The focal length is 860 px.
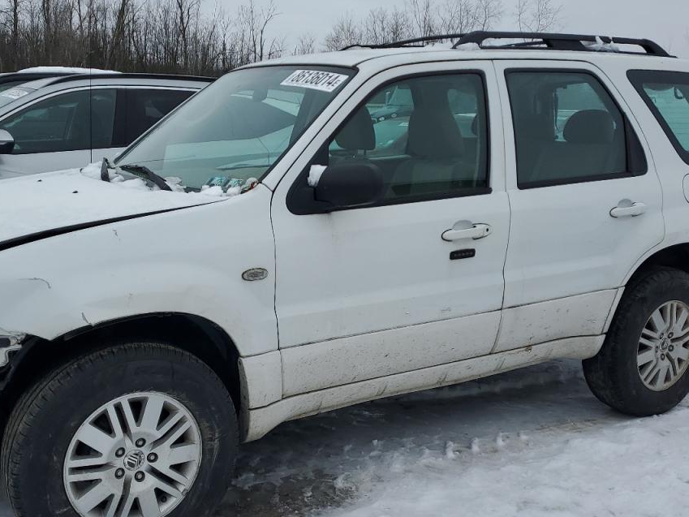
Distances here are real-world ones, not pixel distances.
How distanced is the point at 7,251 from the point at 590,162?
2871 mm

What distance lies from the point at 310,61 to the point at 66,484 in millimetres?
2307

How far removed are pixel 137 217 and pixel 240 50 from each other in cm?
2786

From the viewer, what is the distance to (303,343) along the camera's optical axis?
3532 mm

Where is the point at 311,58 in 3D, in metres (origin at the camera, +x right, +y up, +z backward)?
(-0.17, 0.99, -4.27)

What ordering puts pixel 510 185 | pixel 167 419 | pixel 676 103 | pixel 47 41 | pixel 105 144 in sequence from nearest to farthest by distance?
pixel 167 419 < pixel 510 185 < pixel 676 103 < pixel 105 144 < pixel 47 41

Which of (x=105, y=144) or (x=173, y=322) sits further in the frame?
(x=105, y=144)

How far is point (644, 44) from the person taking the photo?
5.08 m

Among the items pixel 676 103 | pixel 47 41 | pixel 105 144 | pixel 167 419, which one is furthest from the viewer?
pixel 47 41

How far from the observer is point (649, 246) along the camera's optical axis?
4.57 m

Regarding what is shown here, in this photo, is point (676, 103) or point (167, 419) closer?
point (167, 419)

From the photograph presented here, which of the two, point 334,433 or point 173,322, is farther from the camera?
point 334,433

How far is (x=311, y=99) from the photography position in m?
3.80

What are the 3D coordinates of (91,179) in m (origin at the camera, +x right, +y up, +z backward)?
(-1.16, 0.36, -3.88)

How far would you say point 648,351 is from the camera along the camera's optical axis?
4749 mm

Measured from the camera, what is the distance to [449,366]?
13.3 feet

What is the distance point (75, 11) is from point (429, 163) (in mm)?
29378

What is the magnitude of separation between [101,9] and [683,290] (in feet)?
92.8

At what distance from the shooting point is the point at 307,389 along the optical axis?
3.64 meters

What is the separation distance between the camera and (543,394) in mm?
5313

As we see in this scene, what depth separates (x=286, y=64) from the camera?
4.30m

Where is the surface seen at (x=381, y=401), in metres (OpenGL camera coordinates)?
(0.21, -0.84, -5.07)

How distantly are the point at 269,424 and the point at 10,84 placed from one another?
7076mm
